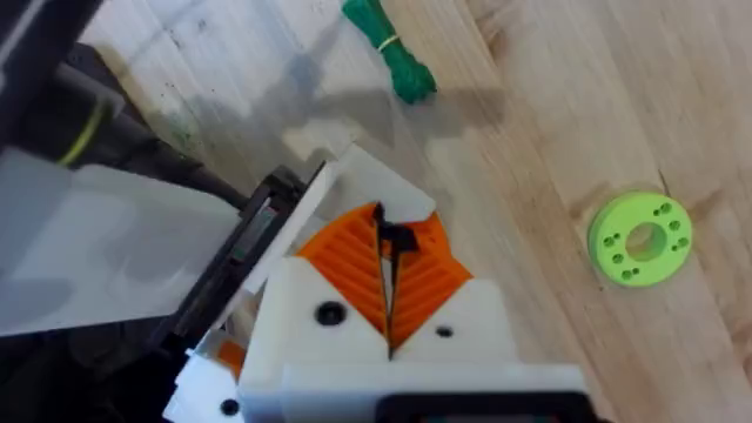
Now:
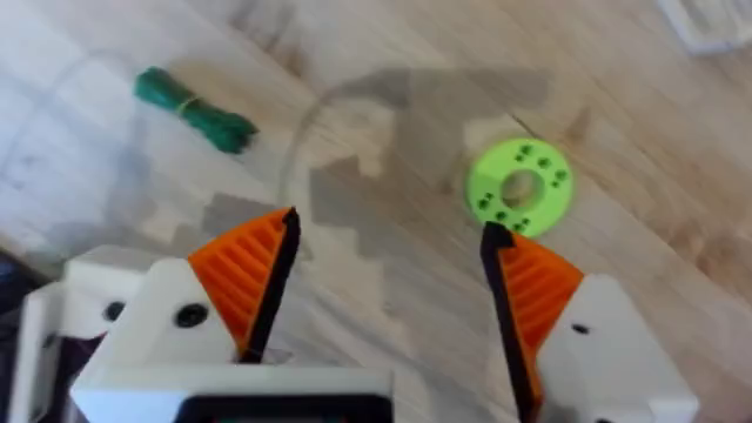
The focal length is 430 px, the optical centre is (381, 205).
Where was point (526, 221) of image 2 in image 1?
[636, 271]
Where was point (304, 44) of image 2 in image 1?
[516, 31]
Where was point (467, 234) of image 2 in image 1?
[573, 262]
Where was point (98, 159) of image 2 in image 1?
[272, 52]
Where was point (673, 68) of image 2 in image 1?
out of view
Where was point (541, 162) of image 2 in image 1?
[671, 224]
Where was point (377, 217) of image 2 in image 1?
[503, 214]
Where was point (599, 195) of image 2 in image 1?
[696, 271]
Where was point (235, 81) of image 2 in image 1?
[438, 37]
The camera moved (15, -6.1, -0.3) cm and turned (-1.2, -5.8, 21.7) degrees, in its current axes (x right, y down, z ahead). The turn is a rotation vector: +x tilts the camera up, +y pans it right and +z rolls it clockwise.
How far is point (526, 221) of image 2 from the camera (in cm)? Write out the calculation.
Match in image 1: (636, 271)
Lens distortion: small
Corrected for the turn = (636, 271) rotated by (1.2, 5.8, -21.7) degrees = (703, 152)
Shift in x = 703 − 526 = 177 px
Pixels from centre = 703 − 381 = 322 px
Depth = (focal length × move right − pixels from centre × move ahead) / shift = (430 × 15 − 322 × (-0.3)) / 177 = (6450 − (-96.6)) / 177 = 6546.6 / 177 = 37.0 cm
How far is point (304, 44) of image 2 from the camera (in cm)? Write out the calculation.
Match in image 1: (516, 31)
Lens distortion: small
Corrected for the turn = (516, 31) rotated by (1.2, 5.8, -21.7) degrees = (486, -32)
Shift in x = 486 − 304 = 182 px
Pixels from centre = 486 − 381 = 105 px
Depth = (focal length × move right − pixels from centre × move ahead) / shift = (430 × 15 − 105 × (-0.3)) / 182 = (6450 − (-31.5)) / 182 = 6481.5 / 182 = 35.6 cm
